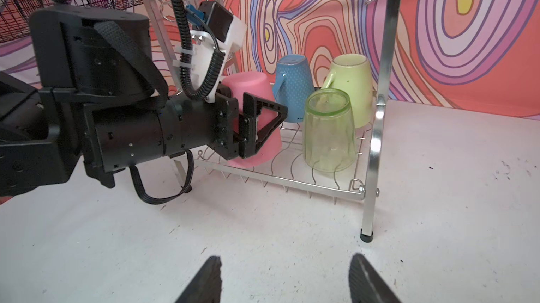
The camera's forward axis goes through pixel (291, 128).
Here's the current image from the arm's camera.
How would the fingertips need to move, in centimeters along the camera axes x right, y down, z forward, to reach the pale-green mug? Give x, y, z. [11.0, -13.3, 28.0]
